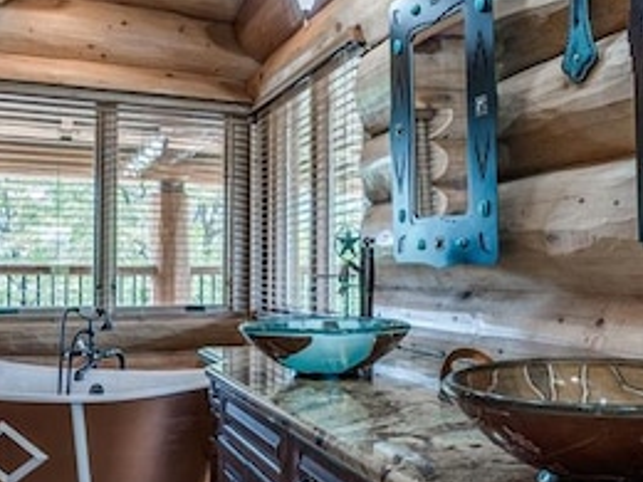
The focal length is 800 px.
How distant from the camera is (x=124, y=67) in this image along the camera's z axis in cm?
499

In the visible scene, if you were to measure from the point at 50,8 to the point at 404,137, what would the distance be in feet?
9.46

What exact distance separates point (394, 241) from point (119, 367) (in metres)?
2.30

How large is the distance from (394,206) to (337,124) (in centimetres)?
113

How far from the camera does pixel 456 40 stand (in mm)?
2464

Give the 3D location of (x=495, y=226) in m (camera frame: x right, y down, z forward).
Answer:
(0.50, -0.04, 2.22)

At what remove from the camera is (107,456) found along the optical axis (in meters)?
3.41

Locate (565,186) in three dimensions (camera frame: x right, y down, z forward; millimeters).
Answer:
(630, -140, 1995)

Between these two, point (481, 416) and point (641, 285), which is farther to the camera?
point (641, 285)

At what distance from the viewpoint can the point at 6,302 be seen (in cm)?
478

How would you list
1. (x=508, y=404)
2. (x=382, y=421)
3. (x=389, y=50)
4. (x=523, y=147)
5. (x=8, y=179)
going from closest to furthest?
(x=508, y=404), (x=382, y=421), (x=523, y=147), (x=389, y=50), (x=8, y=179)

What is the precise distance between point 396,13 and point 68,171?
275cm

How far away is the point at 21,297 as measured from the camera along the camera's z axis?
4.81 metres

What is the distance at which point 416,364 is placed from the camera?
258 cm

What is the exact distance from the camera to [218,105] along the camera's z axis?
515 centimetres

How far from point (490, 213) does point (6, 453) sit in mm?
2403

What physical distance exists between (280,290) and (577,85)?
2.85 meters

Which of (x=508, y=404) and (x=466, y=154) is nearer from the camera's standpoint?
(x=508, y=404)

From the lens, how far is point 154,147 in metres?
5.09

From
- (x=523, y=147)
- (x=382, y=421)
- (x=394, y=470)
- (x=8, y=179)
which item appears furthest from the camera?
(x=8, y=179)

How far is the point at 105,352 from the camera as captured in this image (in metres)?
4.27

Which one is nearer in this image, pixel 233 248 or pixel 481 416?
pixel 481 416

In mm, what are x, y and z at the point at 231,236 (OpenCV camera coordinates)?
(-542, -28, 5174)
